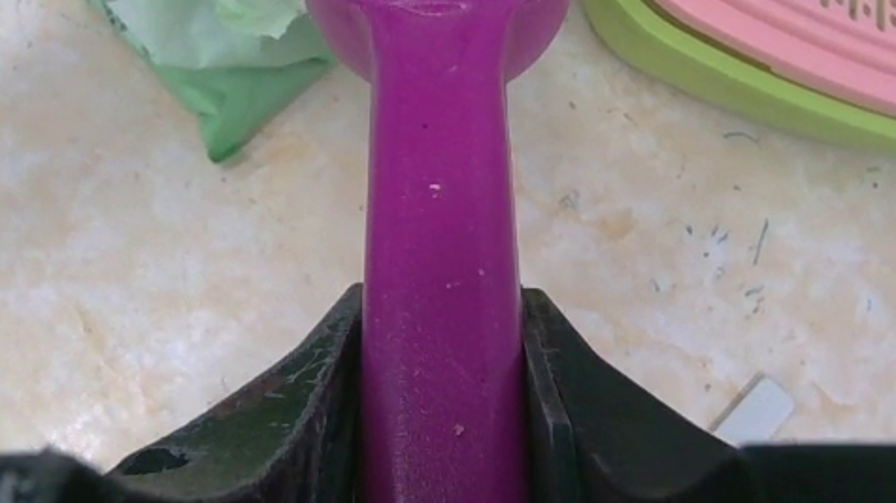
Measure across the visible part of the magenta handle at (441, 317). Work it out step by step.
Physical size: about 2.2 cm
Edge pixels: (365, 317), (519, 317)
Apparent size = 519 - 365 = 154 px
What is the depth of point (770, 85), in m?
0.338
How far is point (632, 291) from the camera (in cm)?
39.2
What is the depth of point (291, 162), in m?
0.372
